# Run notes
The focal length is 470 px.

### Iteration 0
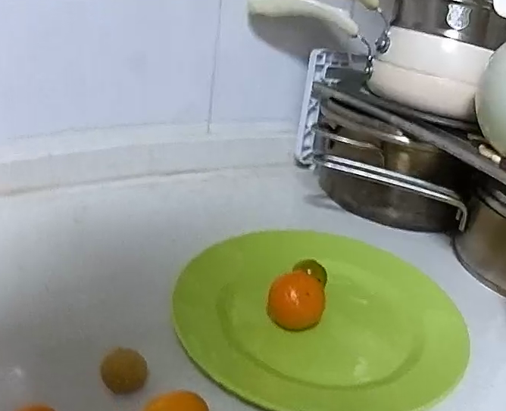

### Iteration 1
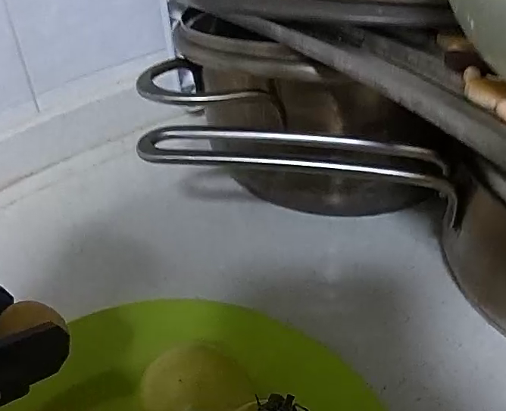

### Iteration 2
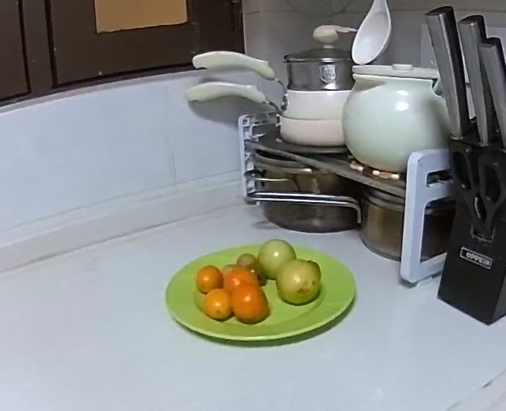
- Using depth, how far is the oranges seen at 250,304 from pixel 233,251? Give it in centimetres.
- about 16.7 centimeters
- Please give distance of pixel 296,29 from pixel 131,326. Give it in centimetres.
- about 58.1 centimeters
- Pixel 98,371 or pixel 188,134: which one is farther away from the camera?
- pixel 188,134
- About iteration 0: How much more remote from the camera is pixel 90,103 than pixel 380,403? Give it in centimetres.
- about 27.1 centimeters
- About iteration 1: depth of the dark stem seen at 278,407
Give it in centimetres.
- about 10.2 centimeters
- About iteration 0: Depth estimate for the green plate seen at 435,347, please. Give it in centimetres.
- about 30.5 centimeters
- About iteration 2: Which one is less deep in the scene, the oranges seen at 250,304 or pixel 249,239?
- the oranges seen at 250,304
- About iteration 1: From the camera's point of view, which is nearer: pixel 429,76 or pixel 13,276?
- pixel 429,76
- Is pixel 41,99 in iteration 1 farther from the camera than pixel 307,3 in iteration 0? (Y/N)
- N
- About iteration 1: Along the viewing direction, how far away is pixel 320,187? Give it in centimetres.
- about 28.0 centimeters
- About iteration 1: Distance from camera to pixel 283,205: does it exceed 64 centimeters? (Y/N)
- N
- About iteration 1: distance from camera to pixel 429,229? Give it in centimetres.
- about 28.3 centimeters
